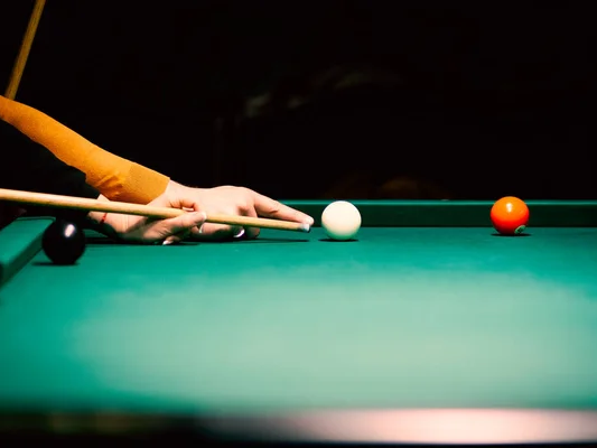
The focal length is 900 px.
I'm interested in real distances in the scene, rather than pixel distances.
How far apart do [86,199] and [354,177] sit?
2731 mm

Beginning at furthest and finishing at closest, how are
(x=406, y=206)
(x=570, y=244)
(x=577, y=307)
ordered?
(x=406, y=206), (x=570, y=244), (x=577, y=307)

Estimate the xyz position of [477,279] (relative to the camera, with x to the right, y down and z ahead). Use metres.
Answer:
(0.46, 0.14, 2.32)

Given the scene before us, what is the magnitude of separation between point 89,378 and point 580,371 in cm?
68

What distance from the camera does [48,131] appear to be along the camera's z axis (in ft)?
11.3

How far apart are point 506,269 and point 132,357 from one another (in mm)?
1461

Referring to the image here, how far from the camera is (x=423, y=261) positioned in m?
2.73

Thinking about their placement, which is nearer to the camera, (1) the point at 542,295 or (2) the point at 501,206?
(1) the point at 542,295

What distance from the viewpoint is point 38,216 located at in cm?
348

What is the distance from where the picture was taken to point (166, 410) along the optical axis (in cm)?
104

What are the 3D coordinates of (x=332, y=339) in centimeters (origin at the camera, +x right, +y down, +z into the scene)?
(6, 19, 151)

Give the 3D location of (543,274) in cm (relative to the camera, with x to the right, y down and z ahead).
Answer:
(66, 14, 242)

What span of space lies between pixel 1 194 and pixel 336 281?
111 centimetres

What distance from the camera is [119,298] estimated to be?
6.43 feet

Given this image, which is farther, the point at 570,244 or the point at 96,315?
the point at 570,244

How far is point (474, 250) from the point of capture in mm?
3067

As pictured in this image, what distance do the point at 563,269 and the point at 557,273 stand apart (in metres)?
0.10

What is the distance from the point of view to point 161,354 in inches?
54.2

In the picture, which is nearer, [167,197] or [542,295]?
[542,295]

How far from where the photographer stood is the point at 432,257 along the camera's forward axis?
2857 mm

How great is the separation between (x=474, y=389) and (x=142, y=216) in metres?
2.17

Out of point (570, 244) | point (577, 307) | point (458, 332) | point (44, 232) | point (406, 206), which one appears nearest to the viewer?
point (458, 332)

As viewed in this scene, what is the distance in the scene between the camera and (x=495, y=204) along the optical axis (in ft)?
12.0
